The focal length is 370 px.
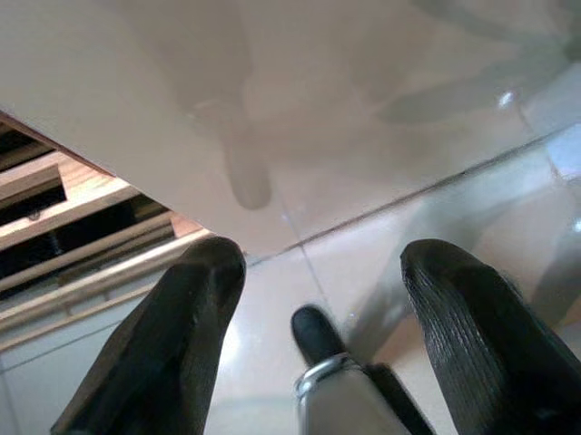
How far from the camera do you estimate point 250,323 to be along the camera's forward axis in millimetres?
657

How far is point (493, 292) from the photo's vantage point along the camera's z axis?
0.228 feet

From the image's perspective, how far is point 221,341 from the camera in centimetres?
8.8

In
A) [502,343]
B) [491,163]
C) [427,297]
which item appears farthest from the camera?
[491,163]

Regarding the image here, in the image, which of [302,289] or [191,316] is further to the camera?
[302,289]

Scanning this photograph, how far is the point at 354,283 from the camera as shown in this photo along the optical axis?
0.643m

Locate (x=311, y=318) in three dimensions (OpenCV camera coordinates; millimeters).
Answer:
(31, 169, 614)

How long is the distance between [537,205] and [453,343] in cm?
68.4

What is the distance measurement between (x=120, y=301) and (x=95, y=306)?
0.141 ft

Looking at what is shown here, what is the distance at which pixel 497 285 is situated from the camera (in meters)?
0.071

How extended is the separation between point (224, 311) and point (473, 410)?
5.5 centimetres

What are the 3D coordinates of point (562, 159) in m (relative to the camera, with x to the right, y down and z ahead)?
(0.464, -0.099, 0.632)

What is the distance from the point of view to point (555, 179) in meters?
0.633

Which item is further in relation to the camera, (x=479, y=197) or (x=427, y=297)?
(x=479, y=197)

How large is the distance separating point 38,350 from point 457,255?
0.794m

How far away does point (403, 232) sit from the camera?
643 millimetres

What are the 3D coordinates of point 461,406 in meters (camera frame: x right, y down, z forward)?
(0.033, 0.037, 0.072)

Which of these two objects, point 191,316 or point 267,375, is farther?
point 267,375

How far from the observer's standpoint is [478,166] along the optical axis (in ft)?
1.772

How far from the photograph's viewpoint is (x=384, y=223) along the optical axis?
0.642 metres

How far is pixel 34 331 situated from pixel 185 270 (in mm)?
746

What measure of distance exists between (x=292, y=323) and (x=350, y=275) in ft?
0.426

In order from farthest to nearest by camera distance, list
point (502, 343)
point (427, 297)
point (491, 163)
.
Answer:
point (491, 163) → point (427, 297) → point (502, 343)
